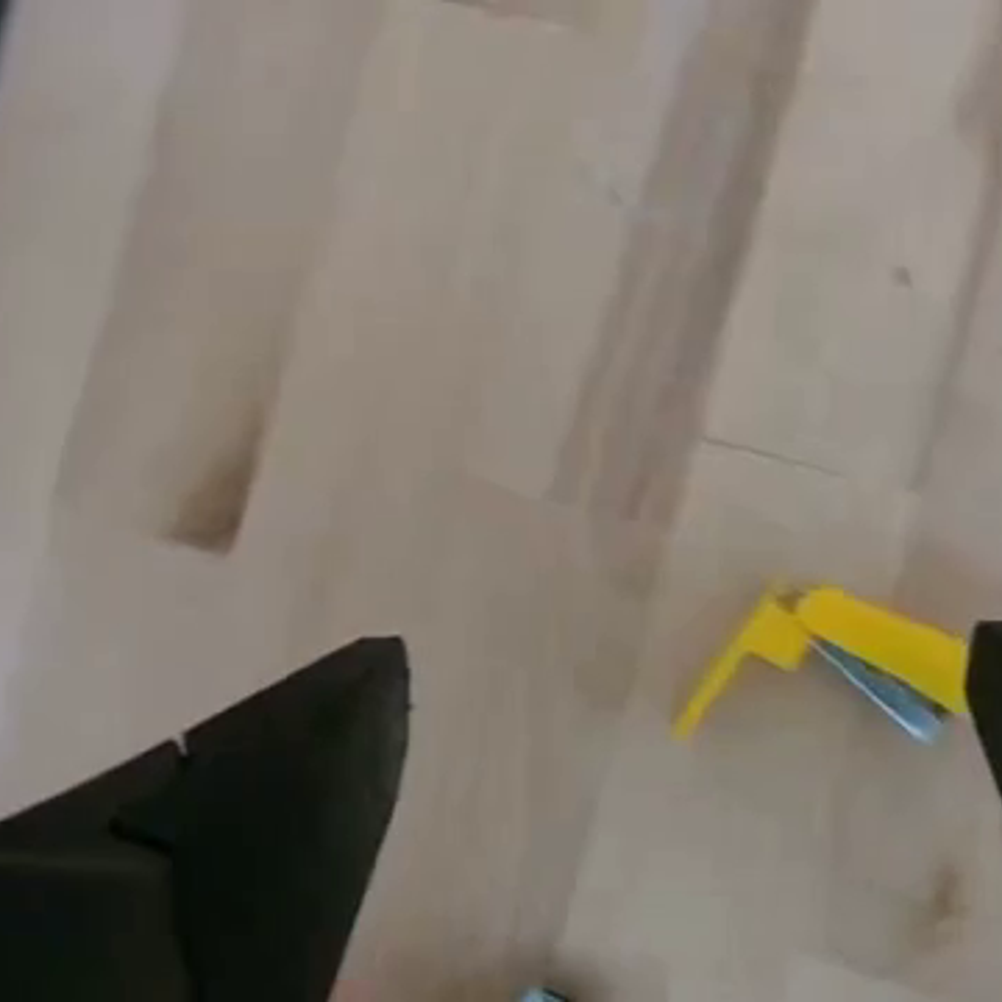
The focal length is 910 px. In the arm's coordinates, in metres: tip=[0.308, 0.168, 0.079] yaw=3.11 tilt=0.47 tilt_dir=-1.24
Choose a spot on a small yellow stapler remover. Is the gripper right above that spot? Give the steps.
Small yellow stapler remover: pixel (883, 641)
Going straight down, the gripper lands at: (718, 627)
Error right in the image ≈ 0.032 m
Error up in the image ≈ -0.002 m
Image right, in the arm's axes = (cos(yaw), sin(yaw)) = (cos(3.11), sin(3.11)) = (-1.000, 0.032)
Image up, in the arm's axes = (-sin(yaw), cos(yaw)) = (-0.032, -1.000)
Move = error right × image right + error up × image up = 0.032 × (-1.000, 0.032) + (-0.002) × (-0.032, -1.000) = (-0.032, 0.003) m
Goal = tip + move = (0.308, 0.168) + (-0.032, 0.003) = (0.276, 0.171) m
Length of the move = √((-0.032)² + 0.003²) = 0.032 m
Lined up (within 0.02 m)? 0.032 ≥ 0.02, so no
